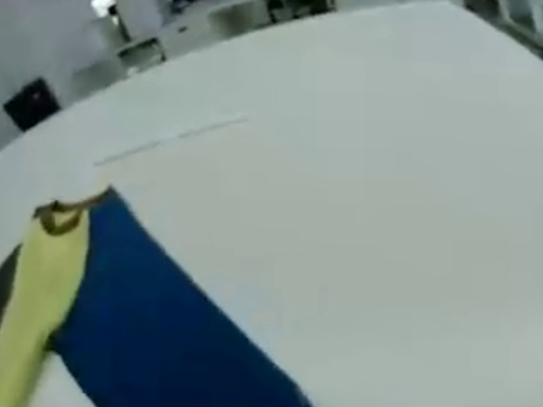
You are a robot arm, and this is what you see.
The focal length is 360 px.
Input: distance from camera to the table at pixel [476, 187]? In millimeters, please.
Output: About 262 mm.
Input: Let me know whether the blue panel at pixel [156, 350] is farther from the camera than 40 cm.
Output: no
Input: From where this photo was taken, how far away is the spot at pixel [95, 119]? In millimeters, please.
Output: Around 843 mm.
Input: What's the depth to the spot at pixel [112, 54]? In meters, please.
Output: It's about 2.420 m away.
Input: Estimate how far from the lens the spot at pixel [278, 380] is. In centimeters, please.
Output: Approximately 19.3 cm.
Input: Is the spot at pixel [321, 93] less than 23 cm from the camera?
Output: no
